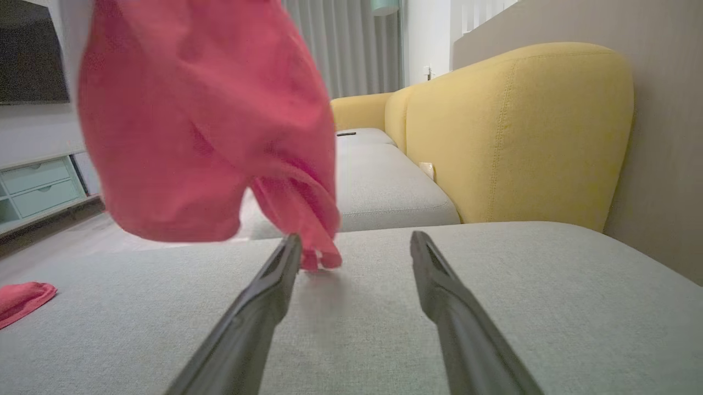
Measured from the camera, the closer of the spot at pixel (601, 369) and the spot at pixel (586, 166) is the spot at pixel (601, 369).
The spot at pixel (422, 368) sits 0.222m from the camera.
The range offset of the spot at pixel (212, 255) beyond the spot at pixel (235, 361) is 0.384m.
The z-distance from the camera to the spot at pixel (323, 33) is 3.372m.
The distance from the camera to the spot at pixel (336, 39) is 3.396m.
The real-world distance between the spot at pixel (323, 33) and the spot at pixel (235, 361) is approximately 4.097m.
